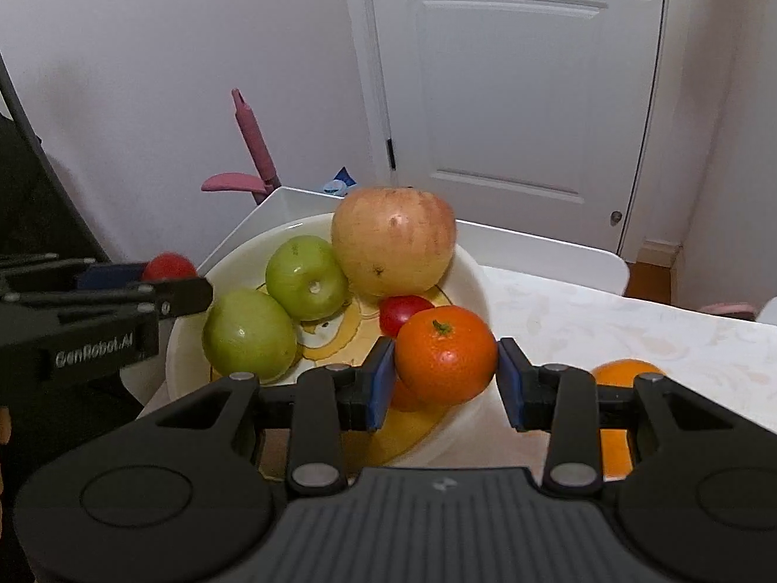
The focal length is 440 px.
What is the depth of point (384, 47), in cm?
116.5
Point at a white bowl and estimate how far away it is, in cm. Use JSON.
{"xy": [472, 288], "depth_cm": 26.4}
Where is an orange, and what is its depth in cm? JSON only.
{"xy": [446, 363], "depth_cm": 12.2}
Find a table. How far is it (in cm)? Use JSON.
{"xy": [702, 353], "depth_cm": 24.2}
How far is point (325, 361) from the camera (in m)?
0.254
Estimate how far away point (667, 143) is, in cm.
104.0
